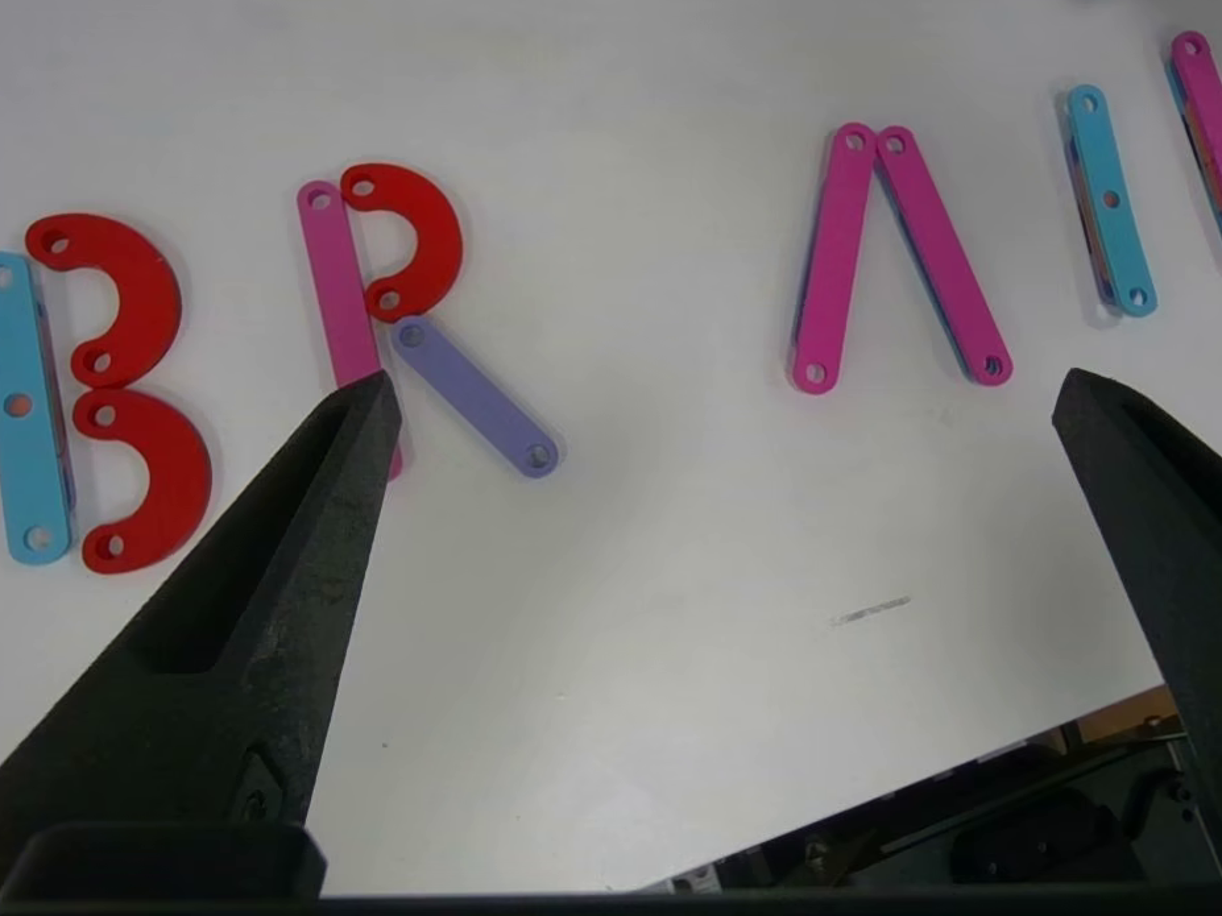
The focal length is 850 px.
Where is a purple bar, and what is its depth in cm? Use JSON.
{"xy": [473, 397], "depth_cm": 35.1}
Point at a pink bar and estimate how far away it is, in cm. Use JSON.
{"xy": [342, 303], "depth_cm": 34.9}
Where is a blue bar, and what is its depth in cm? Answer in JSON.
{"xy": [19, 409], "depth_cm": 31.9}
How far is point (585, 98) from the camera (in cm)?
38.8
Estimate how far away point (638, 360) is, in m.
0.371
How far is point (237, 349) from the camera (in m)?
0.343
